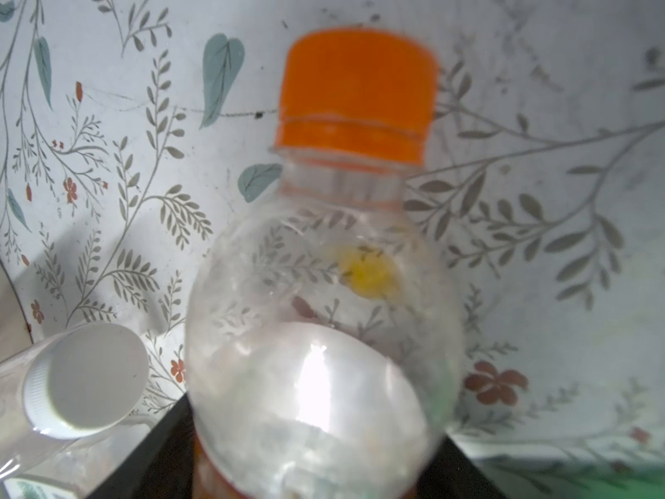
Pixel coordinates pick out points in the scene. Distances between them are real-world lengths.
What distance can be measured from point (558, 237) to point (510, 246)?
1.0cm

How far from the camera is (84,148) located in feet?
0.429

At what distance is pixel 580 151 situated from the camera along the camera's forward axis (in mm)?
74

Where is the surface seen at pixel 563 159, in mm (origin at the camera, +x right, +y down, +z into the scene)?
(56, -21, 75)

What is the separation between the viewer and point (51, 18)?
0.121 m

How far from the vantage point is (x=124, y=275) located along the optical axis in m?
0.139

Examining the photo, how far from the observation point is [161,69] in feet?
0.349

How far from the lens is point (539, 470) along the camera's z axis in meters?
0.092

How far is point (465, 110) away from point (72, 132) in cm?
18.2

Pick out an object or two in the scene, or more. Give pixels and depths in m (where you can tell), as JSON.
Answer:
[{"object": "orange-capped bottle", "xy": [323, 302]}, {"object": "white-capped bottle", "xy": [86, 380], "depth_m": 0.098}]

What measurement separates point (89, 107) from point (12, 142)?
8.7 cm

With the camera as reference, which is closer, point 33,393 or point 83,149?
point 33,393

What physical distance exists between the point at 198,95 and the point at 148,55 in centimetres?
3.1

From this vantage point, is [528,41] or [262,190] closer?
[528,41]

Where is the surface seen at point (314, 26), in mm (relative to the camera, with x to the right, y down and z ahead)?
(-6, -65, 86)

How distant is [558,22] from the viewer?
2.76 inches

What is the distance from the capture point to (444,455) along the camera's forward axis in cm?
7.3

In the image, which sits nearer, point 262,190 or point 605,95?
point 605,95
